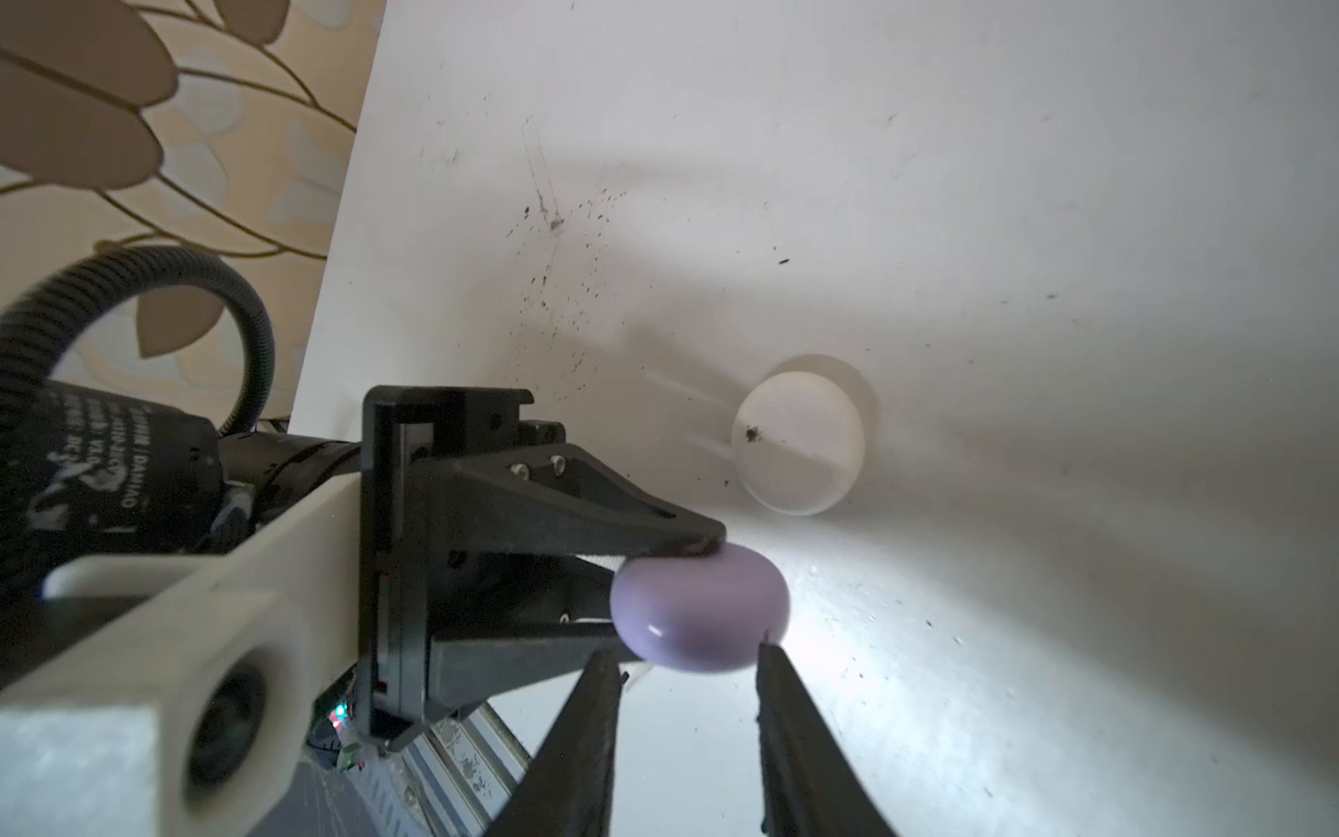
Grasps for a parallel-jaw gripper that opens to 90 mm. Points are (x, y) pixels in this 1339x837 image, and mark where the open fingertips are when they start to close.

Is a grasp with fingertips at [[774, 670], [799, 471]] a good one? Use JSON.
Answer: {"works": false, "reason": "finger_hits_object"}

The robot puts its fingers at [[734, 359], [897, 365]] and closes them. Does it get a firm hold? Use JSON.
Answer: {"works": false, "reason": "slips"}

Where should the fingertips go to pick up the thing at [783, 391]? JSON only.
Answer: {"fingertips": [[786, 541], [812, 344]]}

